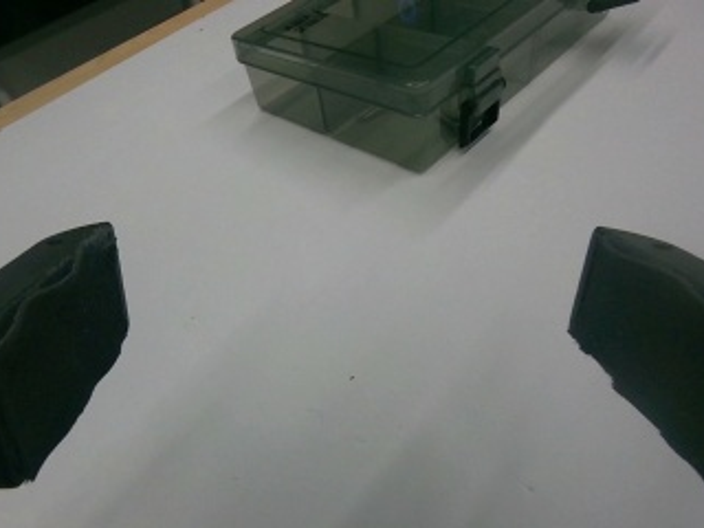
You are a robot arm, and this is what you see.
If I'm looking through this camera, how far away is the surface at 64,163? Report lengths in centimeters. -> 28.8 centimeters
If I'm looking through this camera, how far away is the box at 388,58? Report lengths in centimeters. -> 23.3 centimeters
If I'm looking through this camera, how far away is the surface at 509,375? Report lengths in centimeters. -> 15.8 centimeters
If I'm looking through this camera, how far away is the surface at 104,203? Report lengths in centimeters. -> 25.2 centimeters
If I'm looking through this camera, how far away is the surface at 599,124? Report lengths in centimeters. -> 24.1 centimeters
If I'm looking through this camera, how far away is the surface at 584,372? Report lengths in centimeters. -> 15.5 centimeters
